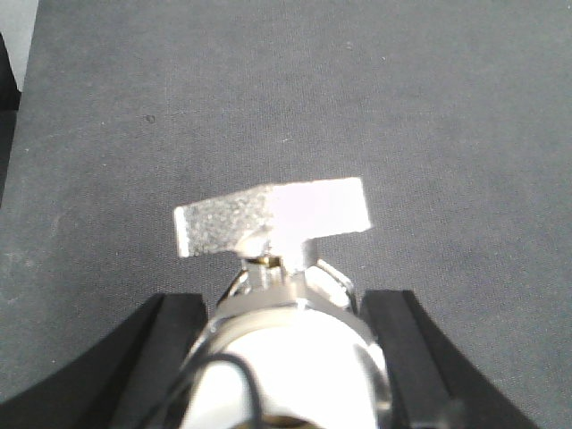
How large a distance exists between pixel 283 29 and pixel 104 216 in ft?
0.828

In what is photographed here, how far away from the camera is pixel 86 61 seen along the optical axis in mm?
448

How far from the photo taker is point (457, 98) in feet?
1.353

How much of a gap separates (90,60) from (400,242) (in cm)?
34.8

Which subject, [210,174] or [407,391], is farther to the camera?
[210,174]

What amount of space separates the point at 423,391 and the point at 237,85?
0.382 m

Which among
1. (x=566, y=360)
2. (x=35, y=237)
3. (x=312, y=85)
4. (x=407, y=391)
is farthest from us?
(x=312, y=85)

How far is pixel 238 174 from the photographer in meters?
0.392

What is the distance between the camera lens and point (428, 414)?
0.238 ft

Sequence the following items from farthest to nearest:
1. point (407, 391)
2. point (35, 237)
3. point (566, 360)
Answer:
point (35, 237), point (566, 360), point (407, 391)

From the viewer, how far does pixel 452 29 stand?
1.448ft

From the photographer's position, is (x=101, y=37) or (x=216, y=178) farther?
(x=101, y=37)

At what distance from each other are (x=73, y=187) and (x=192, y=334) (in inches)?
13.26

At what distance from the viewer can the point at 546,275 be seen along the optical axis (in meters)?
0.351

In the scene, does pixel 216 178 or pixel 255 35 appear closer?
pixel 216 178

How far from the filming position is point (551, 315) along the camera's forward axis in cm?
34.0

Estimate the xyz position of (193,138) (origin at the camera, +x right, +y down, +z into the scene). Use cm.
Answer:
(-7.6, -5.2, 40.9)

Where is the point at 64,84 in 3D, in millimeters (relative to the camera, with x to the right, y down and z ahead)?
(-208, -109, 439)

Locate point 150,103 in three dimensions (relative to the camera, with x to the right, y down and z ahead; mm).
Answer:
(-120, -88, 425)

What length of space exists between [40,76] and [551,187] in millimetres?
486

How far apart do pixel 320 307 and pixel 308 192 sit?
26 mm

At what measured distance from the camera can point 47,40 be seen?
1.517ft

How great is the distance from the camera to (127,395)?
82 mm
